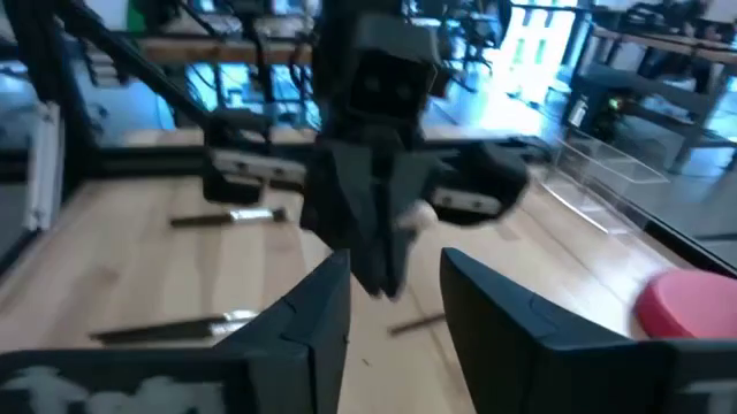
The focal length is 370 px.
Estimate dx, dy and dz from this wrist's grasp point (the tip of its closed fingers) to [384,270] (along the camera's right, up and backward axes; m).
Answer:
(-0.003, -0.009, -0.045)

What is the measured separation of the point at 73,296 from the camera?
33.3 cm

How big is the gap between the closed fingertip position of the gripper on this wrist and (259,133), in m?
0.12

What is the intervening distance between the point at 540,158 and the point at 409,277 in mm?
397

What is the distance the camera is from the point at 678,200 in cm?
234.5

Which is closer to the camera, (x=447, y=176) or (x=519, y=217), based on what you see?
(x=447, y=176)

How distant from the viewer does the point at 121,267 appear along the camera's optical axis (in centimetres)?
36.8

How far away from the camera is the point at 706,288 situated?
0.36 m

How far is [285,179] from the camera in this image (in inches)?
8.12

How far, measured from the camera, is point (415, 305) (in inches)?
13.94

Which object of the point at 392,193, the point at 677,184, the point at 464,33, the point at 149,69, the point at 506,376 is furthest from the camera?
the point at 464,33

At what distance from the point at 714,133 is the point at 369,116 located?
3.64m

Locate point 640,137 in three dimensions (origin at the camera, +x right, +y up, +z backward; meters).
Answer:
(2.344, 0.562, -3.166)

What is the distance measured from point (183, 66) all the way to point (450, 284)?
1.55 metres

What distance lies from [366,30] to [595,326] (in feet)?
0.57

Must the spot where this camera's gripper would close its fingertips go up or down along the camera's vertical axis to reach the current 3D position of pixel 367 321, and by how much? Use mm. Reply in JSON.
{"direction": "down", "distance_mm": 87}

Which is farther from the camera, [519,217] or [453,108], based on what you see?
[453,108]

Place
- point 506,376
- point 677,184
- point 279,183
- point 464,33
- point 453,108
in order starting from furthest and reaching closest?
1. point 464,33
2. point 453,108
3. point 677,184
4. point 279,183
5. point 506,376

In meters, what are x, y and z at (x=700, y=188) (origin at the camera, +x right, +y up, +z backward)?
(2.284, 0.103, -2.531)

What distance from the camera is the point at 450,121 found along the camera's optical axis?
3.27 metres

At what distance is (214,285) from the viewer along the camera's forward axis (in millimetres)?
356

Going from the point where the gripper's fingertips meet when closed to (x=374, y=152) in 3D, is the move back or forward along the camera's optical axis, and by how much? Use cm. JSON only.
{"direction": "forward", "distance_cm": 10.3}

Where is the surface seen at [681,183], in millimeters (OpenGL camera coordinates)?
(2179, 137, -2564)

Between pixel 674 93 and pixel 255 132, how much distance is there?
349.3cm

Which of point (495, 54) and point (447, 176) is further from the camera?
point (495, 54)

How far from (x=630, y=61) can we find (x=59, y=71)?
4105 mm

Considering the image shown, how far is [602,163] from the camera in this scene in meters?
0.51
